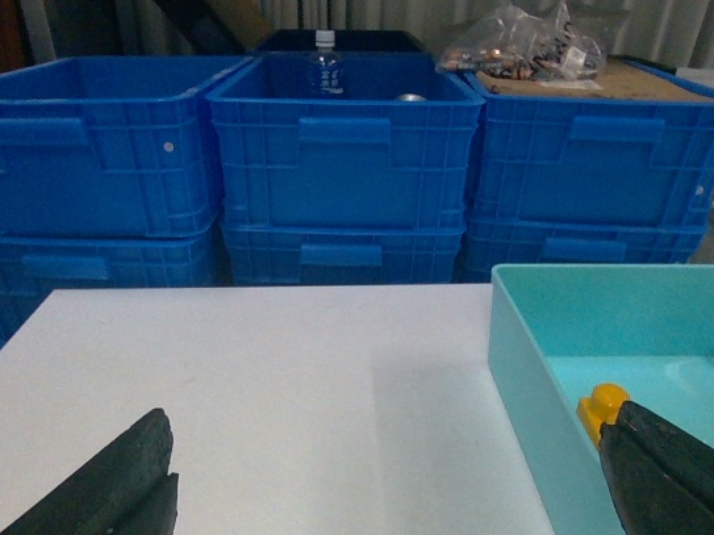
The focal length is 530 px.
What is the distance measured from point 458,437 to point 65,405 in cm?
34.0

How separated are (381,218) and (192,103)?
0.25 meters

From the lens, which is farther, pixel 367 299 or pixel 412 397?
pixel 367 299

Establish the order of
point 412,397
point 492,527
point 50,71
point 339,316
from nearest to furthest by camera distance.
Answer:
point 492,527 < point 412,397 < point 339,316 < point 50,71

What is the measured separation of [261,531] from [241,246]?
1.318 feet

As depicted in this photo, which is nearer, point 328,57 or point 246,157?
point 246,157

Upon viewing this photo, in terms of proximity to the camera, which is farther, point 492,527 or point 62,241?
point 62,241

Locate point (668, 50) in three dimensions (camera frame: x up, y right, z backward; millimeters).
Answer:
(819, 1174, -2063)

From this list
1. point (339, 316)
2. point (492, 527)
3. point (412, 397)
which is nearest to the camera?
point (492, 527)

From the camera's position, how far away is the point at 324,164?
2.069 ft

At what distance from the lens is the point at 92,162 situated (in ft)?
1.90

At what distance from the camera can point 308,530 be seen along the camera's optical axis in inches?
13.68

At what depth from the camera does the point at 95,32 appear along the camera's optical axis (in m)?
1.11

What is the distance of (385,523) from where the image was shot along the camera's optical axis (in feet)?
1.16

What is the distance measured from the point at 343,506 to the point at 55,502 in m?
0.32

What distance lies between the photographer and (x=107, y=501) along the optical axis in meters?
0.07

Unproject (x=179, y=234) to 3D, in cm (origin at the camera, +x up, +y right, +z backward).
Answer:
(3.9, -20.8, -62.4)

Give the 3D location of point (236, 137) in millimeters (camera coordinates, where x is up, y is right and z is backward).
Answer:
(149, -139, -616)

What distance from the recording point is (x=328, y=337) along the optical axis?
55.1 centimetres

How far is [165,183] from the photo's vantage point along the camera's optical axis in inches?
23.41

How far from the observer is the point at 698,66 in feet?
6.89

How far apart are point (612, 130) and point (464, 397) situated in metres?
0.38

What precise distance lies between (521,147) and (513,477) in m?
0.42
